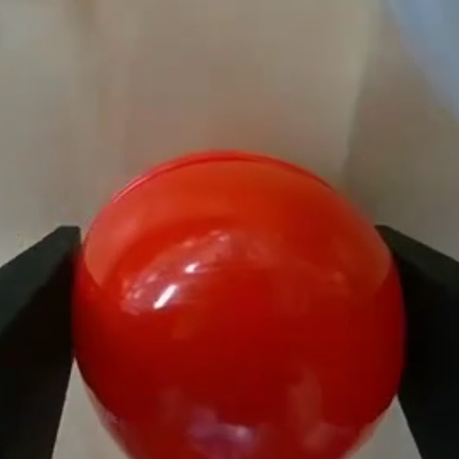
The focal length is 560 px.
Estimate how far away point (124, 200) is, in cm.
8.8
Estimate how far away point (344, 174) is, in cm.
11.1
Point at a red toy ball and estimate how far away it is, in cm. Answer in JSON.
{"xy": [239, 320], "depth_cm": 7.7}
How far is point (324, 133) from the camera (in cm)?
10.8
